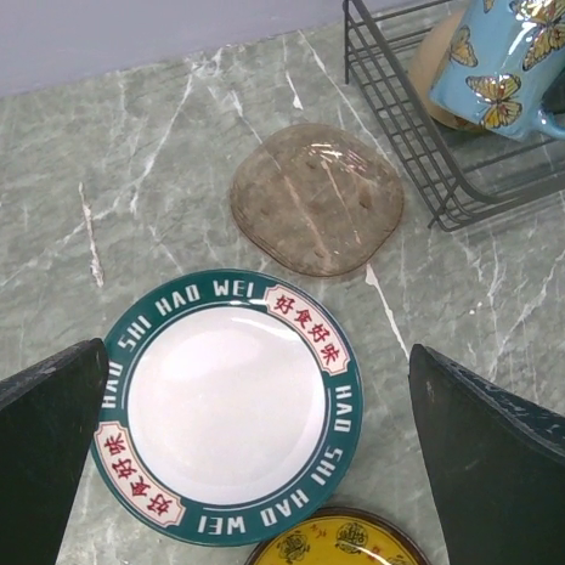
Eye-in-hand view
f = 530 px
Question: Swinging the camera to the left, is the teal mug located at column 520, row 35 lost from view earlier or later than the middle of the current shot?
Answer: earlier

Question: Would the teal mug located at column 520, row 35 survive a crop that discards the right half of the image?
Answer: no

